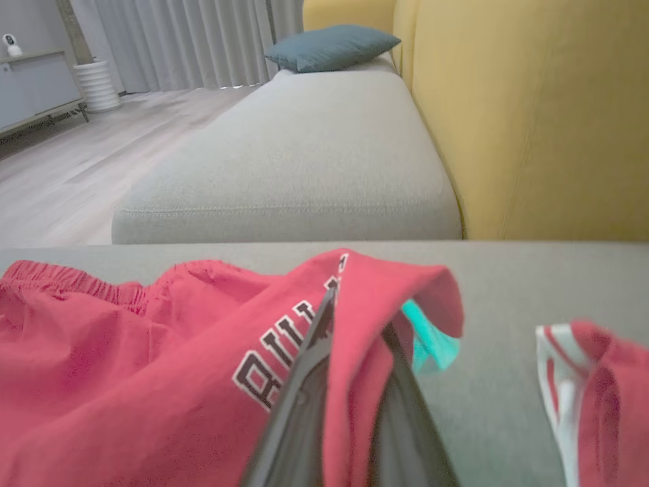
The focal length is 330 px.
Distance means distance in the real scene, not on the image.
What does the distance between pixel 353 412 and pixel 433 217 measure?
45.5 cm

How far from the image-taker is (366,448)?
2.24 inches

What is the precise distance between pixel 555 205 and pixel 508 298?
0.715 feet

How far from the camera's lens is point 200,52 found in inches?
134.77

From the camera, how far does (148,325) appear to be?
0.564 ft

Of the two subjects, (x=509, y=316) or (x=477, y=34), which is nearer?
(x=509, y=316)

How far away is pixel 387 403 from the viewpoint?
0.203 ft

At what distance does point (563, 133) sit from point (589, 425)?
0.32m

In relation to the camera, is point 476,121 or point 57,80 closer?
point 476,121

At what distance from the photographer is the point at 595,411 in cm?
13.2

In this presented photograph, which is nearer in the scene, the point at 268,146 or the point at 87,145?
the point at 268,146

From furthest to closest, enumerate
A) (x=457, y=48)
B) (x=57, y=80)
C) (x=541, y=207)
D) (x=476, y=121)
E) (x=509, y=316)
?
(x=57, y=80) → (x=457, y=48) → (x=476, y=121) → (x=541, y=207) → (x=509, y=316)

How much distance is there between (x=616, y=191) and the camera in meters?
0.35

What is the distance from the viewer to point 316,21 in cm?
241.5

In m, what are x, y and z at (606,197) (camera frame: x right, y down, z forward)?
(0.324, -0.054, 0.361)

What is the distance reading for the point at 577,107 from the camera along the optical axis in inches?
12.73

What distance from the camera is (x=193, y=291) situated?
191mm

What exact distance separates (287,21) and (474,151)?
3389 mm

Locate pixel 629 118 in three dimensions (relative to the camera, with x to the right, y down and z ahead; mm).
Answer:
(305, -126, 314)

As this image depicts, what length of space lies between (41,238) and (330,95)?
1.11 m

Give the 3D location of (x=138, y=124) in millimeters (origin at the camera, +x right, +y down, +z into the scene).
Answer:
(-1316, -842, 2505)

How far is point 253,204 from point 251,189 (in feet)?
0.10

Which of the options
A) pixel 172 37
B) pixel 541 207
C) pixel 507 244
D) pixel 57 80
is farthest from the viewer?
pixel 172 37
